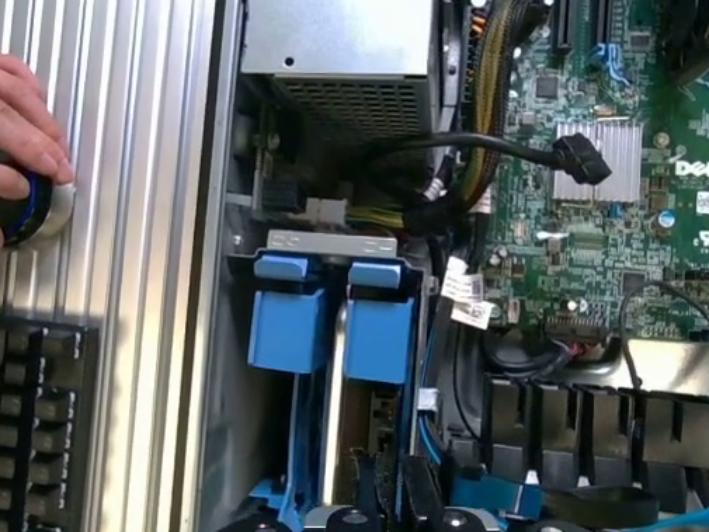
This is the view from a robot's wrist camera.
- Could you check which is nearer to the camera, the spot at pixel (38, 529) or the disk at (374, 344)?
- The disk at (374, 344) is the nearer one.
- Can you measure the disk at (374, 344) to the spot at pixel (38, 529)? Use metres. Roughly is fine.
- Looks like 0.29 m.
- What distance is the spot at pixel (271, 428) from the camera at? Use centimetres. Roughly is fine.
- Approximately 25 cm.
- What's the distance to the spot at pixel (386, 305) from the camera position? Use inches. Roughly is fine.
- The spot at pixel (386, 305) sits about 7 in away.
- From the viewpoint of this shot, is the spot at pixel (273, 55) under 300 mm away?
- yes
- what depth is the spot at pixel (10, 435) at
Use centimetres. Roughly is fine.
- 34 cm or so.
